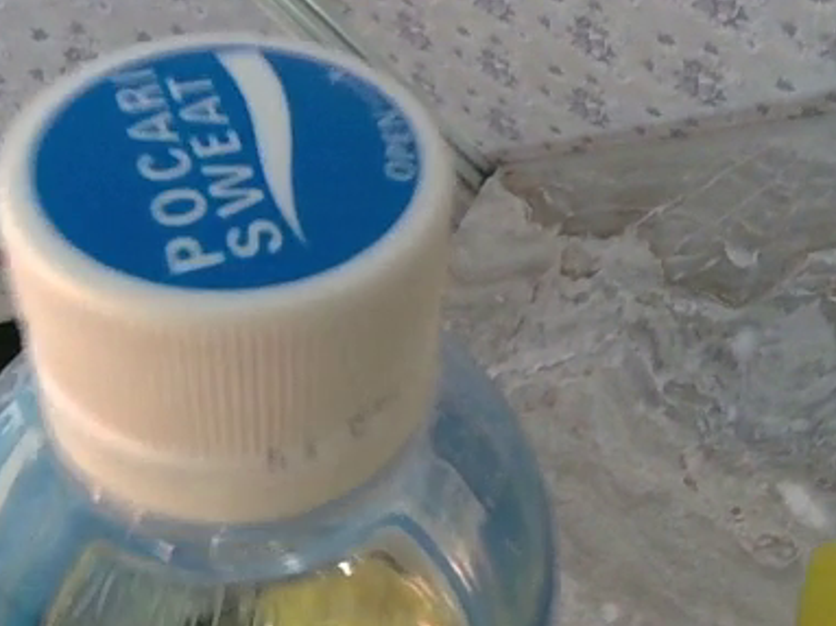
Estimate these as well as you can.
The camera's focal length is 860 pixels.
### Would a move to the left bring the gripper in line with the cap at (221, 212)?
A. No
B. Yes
B.

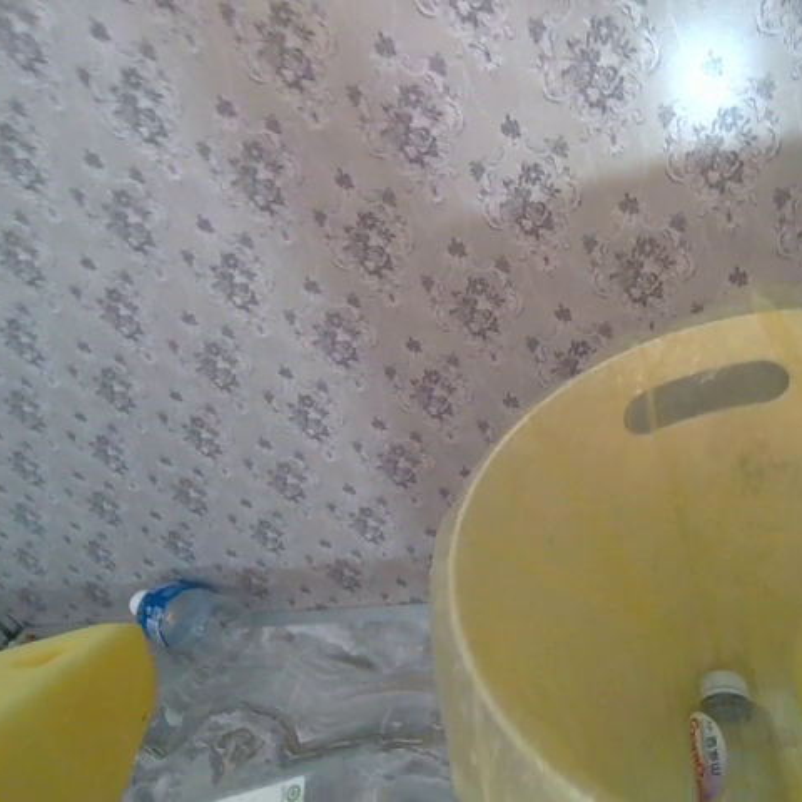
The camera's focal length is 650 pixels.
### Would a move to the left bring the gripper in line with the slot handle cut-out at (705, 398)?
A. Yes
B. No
B.

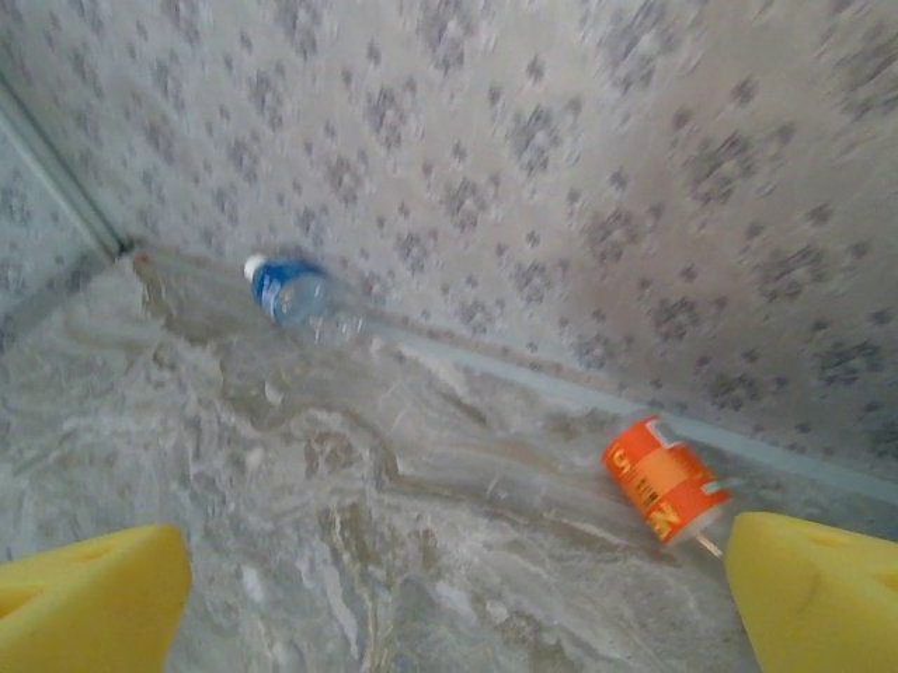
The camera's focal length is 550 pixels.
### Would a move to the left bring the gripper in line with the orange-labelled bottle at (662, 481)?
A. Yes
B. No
B.

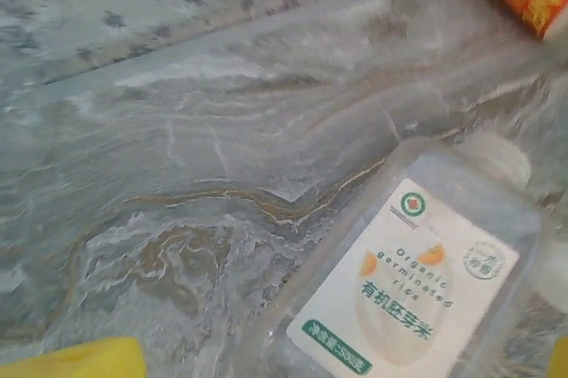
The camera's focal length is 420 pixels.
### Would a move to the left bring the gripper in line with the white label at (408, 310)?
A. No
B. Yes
A.

